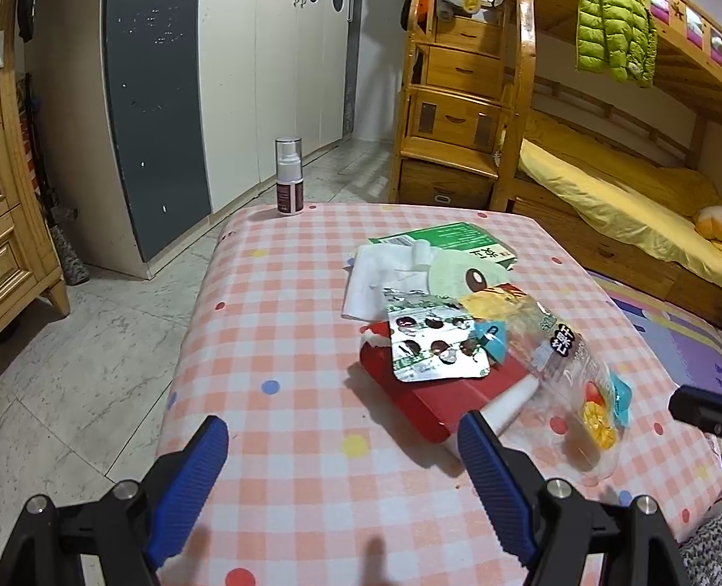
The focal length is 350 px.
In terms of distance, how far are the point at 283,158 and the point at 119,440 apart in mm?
648

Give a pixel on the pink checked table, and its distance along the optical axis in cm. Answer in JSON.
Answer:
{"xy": [321, 492], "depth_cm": 15.6}

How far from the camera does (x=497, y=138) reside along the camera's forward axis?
1.443 meters

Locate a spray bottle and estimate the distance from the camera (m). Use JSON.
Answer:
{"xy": [288, 178], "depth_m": 0.388}

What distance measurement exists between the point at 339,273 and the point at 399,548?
0.235 metres

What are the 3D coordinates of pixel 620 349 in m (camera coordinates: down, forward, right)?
(0.047, 0.266, 0.257)

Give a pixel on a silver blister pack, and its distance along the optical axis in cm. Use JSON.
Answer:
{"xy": [433, 346], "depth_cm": 19.3}

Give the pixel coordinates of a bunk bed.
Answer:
(624, 189)

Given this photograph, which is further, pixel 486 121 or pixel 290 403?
pixel 486 121

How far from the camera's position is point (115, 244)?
0.917m

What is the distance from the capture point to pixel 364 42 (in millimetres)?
2182

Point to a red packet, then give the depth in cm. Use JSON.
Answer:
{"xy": [433, 402], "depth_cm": 17.4}

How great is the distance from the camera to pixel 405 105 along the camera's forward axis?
1.195 metres

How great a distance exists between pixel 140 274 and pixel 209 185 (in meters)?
0.426

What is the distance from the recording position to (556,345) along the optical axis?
21.0 centimetres

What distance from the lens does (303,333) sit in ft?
0.823

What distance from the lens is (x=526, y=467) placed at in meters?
0.077

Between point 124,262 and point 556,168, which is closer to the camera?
point 124,262

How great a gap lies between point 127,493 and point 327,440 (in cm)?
13.4

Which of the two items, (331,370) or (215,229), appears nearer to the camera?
(331,370)

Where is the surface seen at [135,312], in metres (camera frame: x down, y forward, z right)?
(0.041, 0.862, -0.660)

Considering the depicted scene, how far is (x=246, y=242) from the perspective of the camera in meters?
0.358
